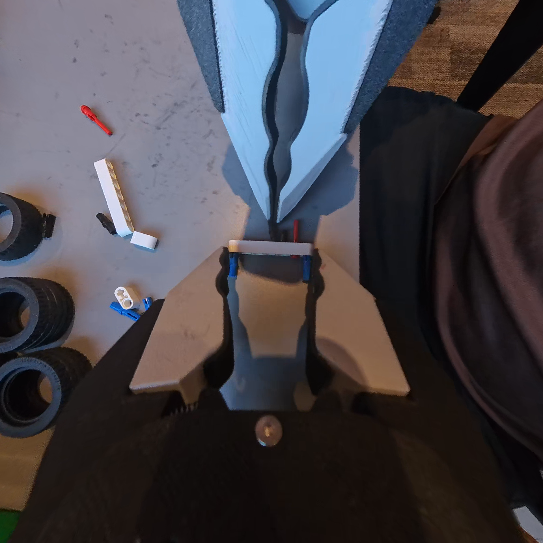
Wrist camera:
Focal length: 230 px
The camera is separated from the long white beam seen at (114, 200) by 0.15 m.
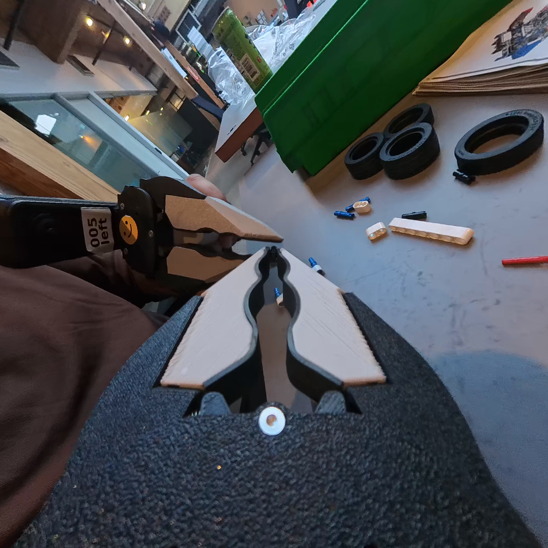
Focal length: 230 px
The camera is separated from the small black pin seen at (272, 252) by 0.14 m.
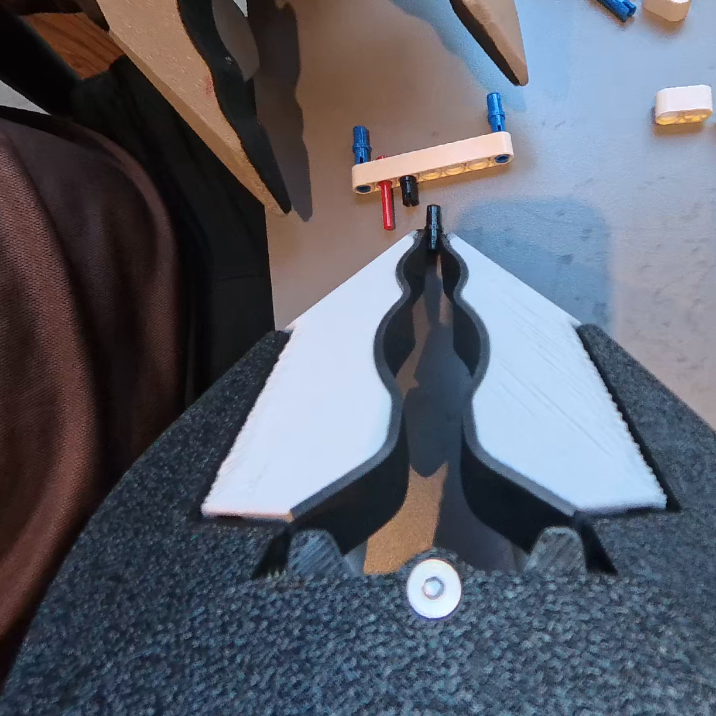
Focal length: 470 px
The camera is separated from the spot at (667, 553) by 0.06 m.
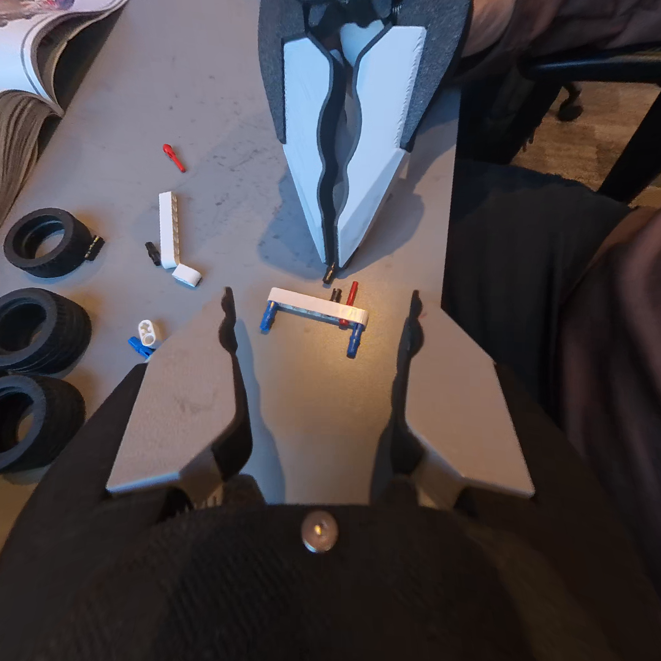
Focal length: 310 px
The camera is separated from the open booklet seen at (17, 31) by 0.20 m.
